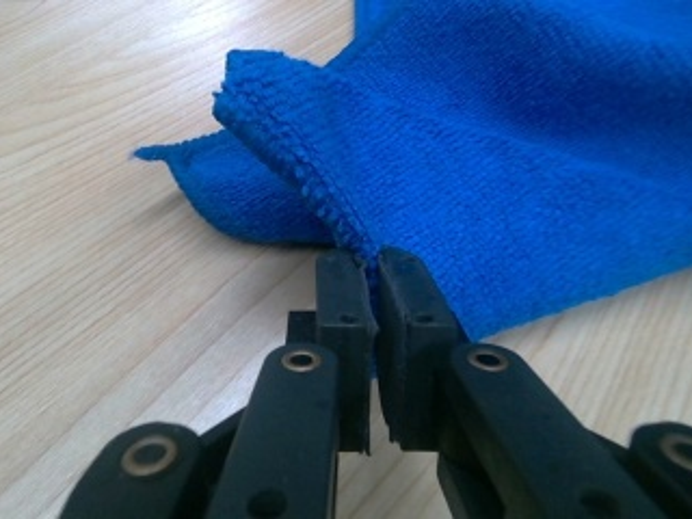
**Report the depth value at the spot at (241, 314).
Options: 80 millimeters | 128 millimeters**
128 millimeters

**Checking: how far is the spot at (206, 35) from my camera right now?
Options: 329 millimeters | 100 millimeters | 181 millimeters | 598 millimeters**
181 millimeters

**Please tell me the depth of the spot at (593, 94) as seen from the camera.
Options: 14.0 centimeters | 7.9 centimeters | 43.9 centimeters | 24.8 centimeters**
14.0 centimeters

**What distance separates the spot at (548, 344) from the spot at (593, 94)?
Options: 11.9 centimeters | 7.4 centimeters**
7.4 centimeters

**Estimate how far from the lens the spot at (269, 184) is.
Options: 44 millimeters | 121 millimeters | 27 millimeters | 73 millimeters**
121 millimeters

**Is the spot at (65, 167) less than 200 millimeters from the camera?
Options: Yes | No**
Yes

